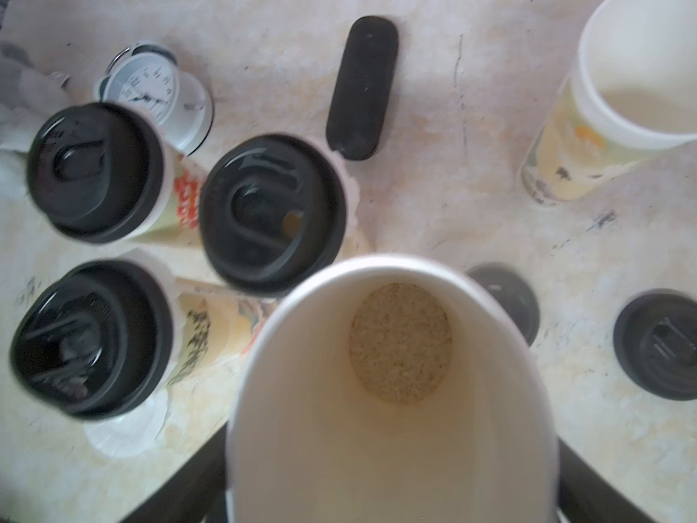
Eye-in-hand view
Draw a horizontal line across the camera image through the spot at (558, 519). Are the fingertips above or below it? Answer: above
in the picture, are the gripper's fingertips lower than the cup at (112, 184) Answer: yes
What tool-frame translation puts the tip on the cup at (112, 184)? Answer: 0.164 m to the left; 0.045 m up; 0.115 m forward
